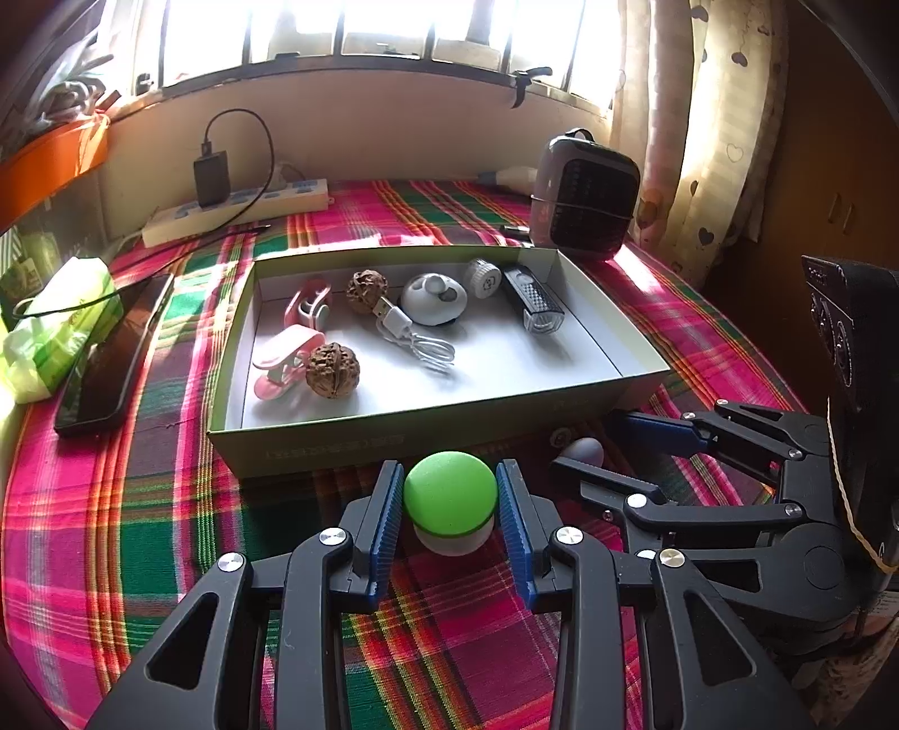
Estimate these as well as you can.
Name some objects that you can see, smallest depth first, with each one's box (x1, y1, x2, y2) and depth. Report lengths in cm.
- pink plastic clip: [252, 324, 325, 400], 15.4 cm
- green shallow box: [208, 246, 668, 479], 20.0 cm
- pink plastic clip: [284, 279, 332, 331], 20.1 cm
- white USB cable: [373, 296, 455, 372], 20.3 cm
- white round plastic device: [399, 273, 467, 326], 21.8 cm
- white round plastic device: [462, 259, 502, 299], 23.6 cm
- black portable speaker: [530, 129, 641, 259], 28.9 cm
- black power adapter: [193, 139, 231, 208], 29.2 cm
- white power strip: [143, 179, 329, 248], 29.2 cm

